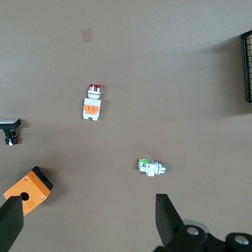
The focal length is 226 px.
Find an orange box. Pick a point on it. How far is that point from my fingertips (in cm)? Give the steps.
Where the fingertips would meet: at (90, 200), depth ≈ 16.4 cm
Orange box: at (28, 189), depth ≈ 51.3 cm
Forward = object depth - fingertip depth = 51.3 - 16.4 = 34.9 cm
Right of the fingertips ≈ -16.5 cm
Down from the fingertips ≈ 10.8 cm
Distance = √(forward² + right² + down²) = √(34.9² + (-16.5)² + 10.8²) = 40.1 cm
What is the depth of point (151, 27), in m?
0.51
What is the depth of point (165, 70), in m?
0.52
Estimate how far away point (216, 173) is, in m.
0.56
